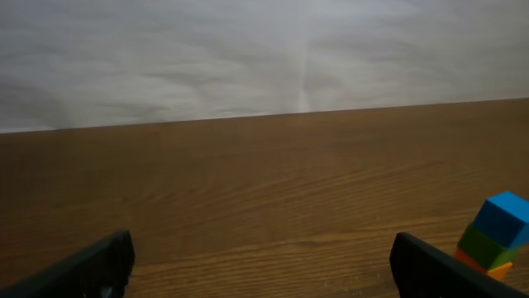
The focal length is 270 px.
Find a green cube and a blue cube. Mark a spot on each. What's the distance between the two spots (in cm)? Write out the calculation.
Green cube: pixel (489, 253), depth ≈ 21.2 cm
Blue cube: pixel (502, 218), depth ≈ 20.3 cm
Gap in the image plane ≈ 3.0 cm
Depth gap = 21.2 - 20.3 = 0.9 cm
Straight-line distance = √(gap in the image plane² + depth gap²) = √(3.0² + 0.9²) = 3.1 cm
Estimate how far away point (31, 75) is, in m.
0.52
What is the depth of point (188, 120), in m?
0.63
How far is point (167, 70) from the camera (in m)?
0.57
